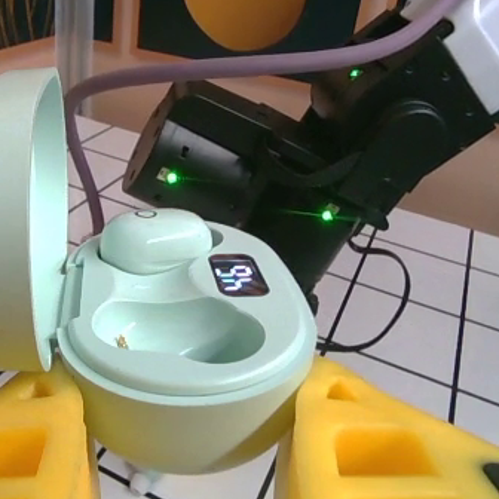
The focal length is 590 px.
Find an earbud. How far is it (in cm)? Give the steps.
Position in the image: (147, 241)
Opposite edges: (100, 242), (213, 242)
Span in pixels = 213 - 100 = 113 px
True span ~ 2.1 cm
Distance from the camera = focal length * true span / span in pixels = 590 * 2.1 / 113 = 11.0 cm
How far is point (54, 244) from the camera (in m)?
0.104
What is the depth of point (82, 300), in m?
0.092
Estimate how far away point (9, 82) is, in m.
0.082
